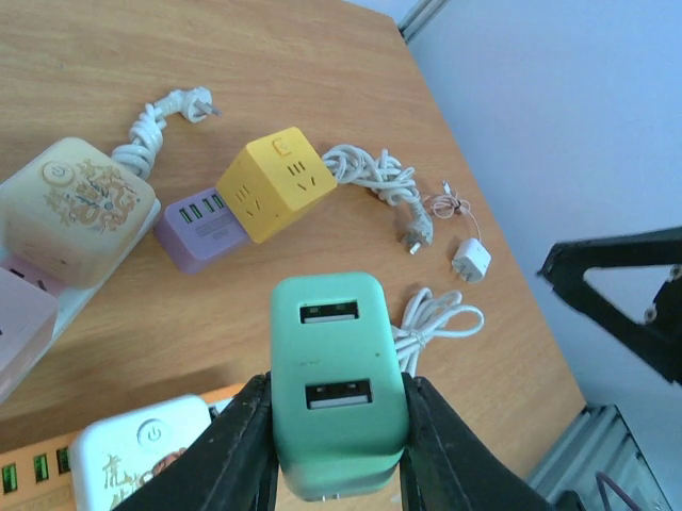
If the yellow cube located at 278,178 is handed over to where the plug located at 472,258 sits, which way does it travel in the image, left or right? Right
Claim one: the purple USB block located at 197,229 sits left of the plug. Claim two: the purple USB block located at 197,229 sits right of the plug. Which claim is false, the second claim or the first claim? The second claim
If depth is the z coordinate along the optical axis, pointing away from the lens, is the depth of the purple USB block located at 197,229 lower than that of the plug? Yes
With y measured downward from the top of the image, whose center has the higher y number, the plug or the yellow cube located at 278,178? The plug
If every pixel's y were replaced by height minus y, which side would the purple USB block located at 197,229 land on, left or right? Left
